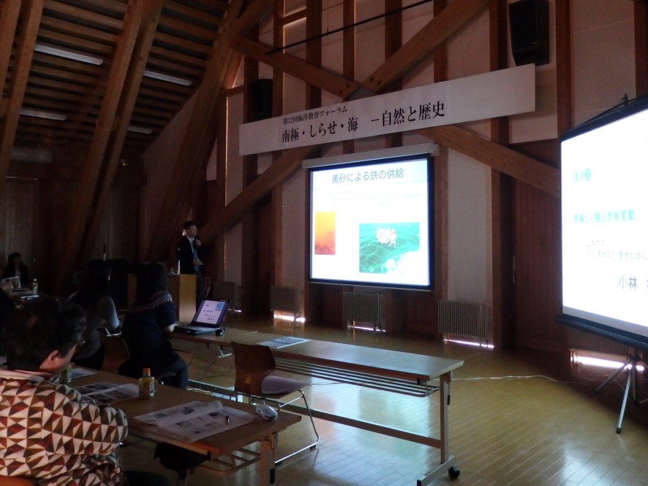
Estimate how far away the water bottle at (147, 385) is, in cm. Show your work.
Edge pixels: (146, 368), (147, 398)
Actual span ≈ 14.5 cm
Span in pixels = √((147 − 146)² + (398 − 368)²) = 30 px
Focal length ≈ 540 px
Distance = focal length × actual span / span in pixels = 540 × 14.5 / 30 = 261.0 cm
